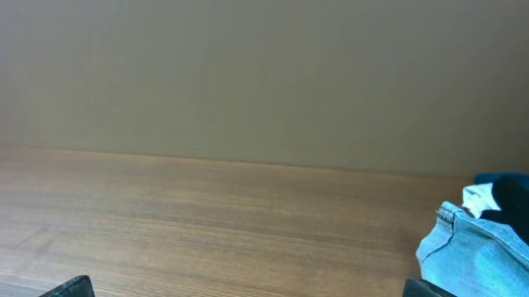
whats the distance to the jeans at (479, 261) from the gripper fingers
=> I'd put it at 11.0 in.
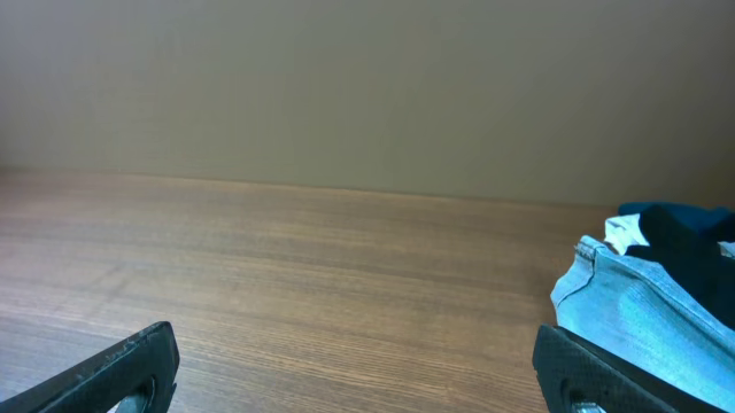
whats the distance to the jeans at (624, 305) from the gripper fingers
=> I'd put it at 11.0 in.
